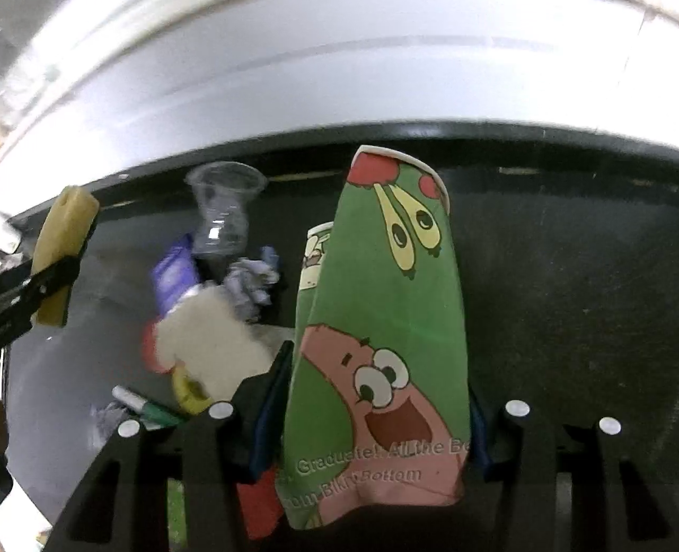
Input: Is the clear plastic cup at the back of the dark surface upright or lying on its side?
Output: The clear plastic cup looks upright.
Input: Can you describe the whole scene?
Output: A black gripper holds a green printed item with cartoon faces above a dark surface. To its left is a cluttered pile that includes a clear plastic cup, something purple, crumpled material and a pale piece. At the far left, another black gripper holds a yellowish object.
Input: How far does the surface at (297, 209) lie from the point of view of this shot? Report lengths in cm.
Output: 26.9 centimetres
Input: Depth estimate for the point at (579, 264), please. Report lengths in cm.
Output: 19.7 centimetres
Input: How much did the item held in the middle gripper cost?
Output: The photo can't tell us that.
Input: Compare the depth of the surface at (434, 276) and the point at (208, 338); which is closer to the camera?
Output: The surface at (434, 276)
